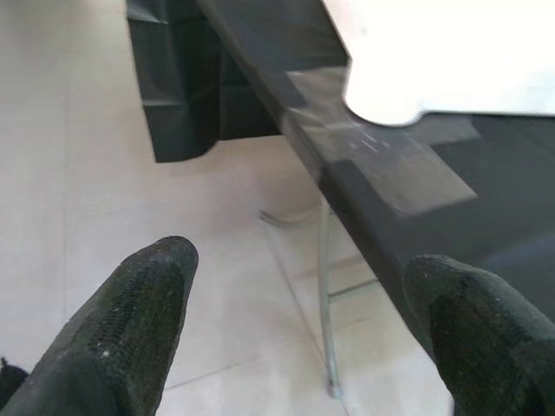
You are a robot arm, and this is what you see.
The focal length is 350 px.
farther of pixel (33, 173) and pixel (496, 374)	pixel (33, 173)
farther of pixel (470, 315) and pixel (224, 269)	pixel (224, 269)
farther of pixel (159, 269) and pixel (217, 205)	pixel (217, 205)
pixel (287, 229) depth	96 cm
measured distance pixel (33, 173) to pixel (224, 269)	60 cm
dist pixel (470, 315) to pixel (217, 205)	93 cm
